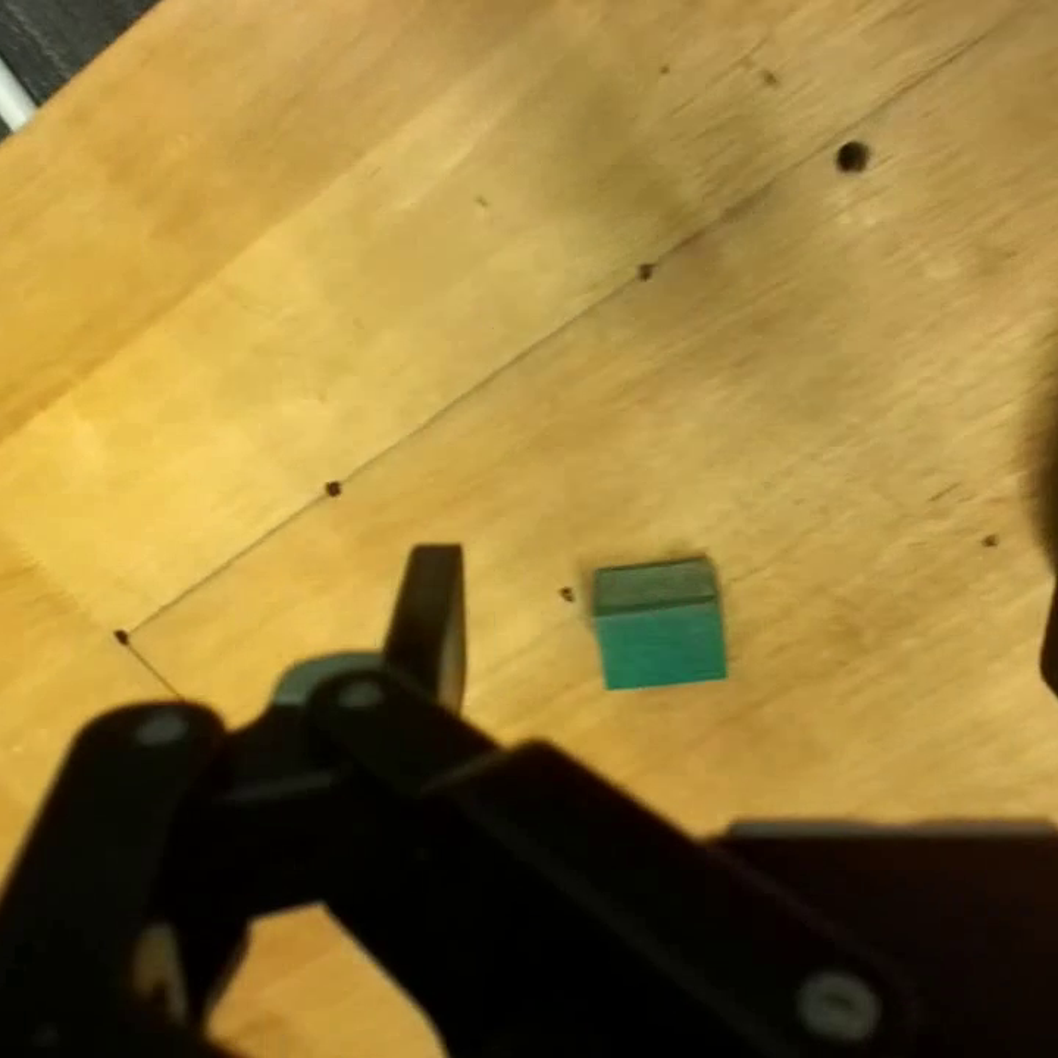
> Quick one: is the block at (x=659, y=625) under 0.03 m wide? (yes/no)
No
